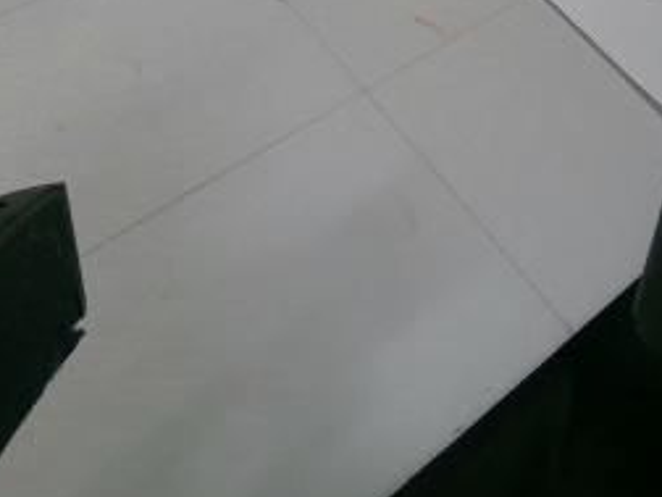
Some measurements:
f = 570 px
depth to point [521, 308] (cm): 17.9
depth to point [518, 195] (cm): 19.5
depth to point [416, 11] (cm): 22.0
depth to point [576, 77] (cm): 21.9
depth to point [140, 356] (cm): 15.4
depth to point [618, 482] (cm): 17.0
